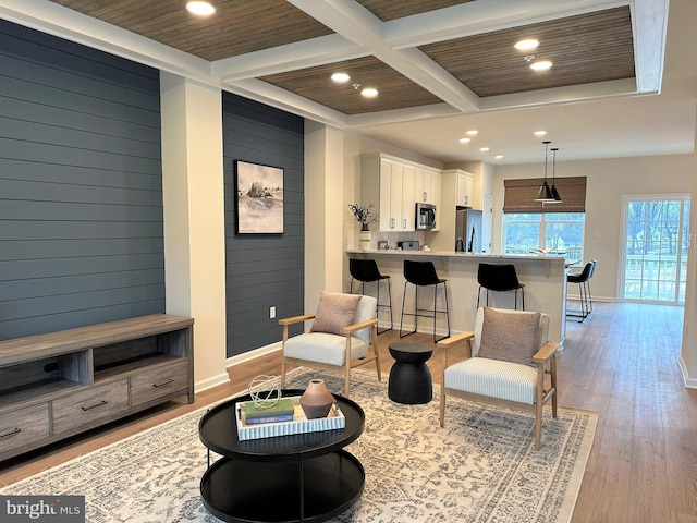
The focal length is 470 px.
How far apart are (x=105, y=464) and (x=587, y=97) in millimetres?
4585

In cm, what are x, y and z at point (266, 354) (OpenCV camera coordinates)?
(-88, 99, 504)

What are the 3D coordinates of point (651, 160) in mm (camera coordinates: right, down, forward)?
(5326, -1769, 8305)

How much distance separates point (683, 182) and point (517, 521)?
814 cm

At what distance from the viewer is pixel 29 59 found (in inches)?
117

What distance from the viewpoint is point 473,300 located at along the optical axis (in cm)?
566

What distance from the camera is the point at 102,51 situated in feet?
11.0

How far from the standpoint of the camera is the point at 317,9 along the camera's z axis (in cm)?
257

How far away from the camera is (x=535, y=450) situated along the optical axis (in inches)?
112

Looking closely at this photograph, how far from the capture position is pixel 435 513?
2236mm

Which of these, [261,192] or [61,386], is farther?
[261,192]

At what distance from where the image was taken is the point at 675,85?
413 cm

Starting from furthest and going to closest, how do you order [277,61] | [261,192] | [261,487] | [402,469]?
[261,192], [277,61], [402,469], [261,487]

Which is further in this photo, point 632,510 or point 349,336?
point 349,336

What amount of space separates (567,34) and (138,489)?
3685 millimetres

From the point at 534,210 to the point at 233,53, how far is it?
24.5 ft

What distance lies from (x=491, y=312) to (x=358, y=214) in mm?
3080

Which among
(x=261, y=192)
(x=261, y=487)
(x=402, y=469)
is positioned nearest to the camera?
(x=261, y=487)

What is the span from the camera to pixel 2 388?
2848 millimetres

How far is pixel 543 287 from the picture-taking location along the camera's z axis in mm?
5211

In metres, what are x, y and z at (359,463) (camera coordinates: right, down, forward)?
(0.06, 1.03, 2.41)

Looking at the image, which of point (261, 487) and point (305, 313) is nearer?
point (261, 487)

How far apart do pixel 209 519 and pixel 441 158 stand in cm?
749
